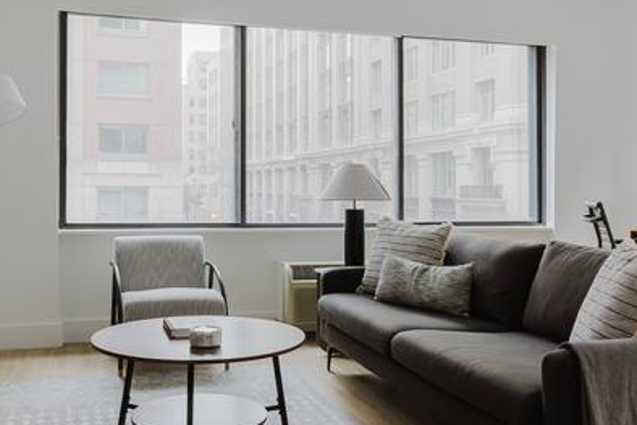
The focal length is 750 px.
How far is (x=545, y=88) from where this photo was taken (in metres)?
6.35

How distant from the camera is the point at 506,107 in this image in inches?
250

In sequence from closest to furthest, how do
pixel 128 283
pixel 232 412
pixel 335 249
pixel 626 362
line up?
pixel 626 362
pixel 232 412
pixel 128 283
pixel 335 249

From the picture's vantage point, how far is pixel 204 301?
13.9 ft

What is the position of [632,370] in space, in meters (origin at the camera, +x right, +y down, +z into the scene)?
(0.92, 0.47, 2.25)

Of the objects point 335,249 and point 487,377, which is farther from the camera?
point 335,249

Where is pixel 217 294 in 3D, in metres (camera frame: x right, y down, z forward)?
(-0.60, 0.49, 4.43)

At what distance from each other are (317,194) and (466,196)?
129 cm

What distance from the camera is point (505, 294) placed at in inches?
143

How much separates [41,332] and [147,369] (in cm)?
105

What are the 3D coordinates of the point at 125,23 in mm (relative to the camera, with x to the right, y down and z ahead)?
(-1381, -1351, 5251)

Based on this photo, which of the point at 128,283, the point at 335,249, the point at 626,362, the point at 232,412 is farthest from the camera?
the point at 335,249

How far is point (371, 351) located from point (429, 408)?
0.69m

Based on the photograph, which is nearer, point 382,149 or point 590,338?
point 590,338

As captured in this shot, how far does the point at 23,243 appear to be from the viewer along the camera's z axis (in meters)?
4.85

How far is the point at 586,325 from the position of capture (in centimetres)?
264

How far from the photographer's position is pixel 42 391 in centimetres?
384

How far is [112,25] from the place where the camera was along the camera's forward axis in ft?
17.1

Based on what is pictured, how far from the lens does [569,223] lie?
20.5 feet

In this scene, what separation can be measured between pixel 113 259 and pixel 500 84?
11.5 ft

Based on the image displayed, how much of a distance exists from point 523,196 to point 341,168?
211 centimetres

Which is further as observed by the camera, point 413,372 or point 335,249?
point 335,249

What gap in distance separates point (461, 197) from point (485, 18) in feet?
4.81
